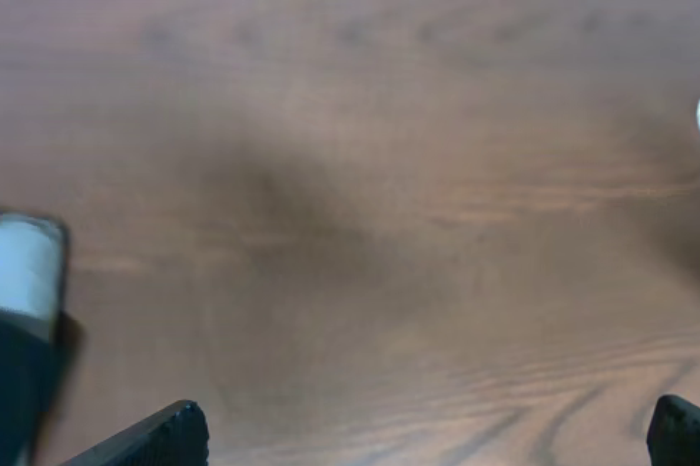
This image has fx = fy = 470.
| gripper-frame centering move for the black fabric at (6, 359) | 253 millimeters left, 108 millimeters down. |
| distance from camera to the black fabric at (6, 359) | 282 millimeters. |
